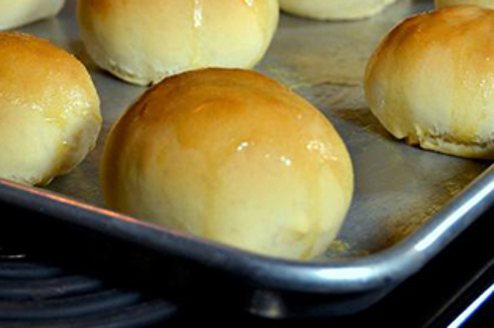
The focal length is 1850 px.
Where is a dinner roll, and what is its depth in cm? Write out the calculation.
Location: (229, 163)
Opposite edges: (109, 137), (349, 191)
Span in the image = √((349 - 109)² + (191 - 137)²) = 246 px
Real span ≈ 8.2 cm
Depth = focal length · real span / span in the image = 1850 · 8.2 / 246 = 61.7 cm
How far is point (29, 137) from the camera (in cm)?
67.0
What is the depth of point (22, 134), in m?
0.67
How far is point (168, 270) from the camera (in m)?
0.59
